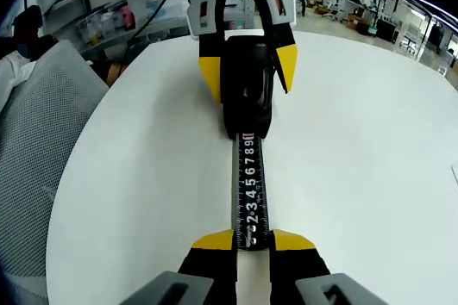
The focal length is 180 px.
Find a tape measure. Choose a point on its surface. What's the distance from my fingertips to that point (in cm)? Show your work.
Where the fingertips would meet: pixel (262, 229), depth ~ 12.5 cm
Tape measure: pixel (251, 226), depth ~ 11.7 cm
Forward = object depth - fingertip depth = 11.7 - 12.5 = -0.8 cm
Right of the fingertips ~ -0.8 cm
Down from the fingertips ~ -0.7 cm
Distance = sqrt(forward**2 + right**2 + down**2) = sqrt((-0.8)**2 + (-0.8)**2 + (-0.7)**2) = 1.3 cm
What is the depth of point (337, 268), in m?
0.11
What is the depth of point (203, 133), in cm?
18.3
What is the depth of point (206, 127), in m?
0.19
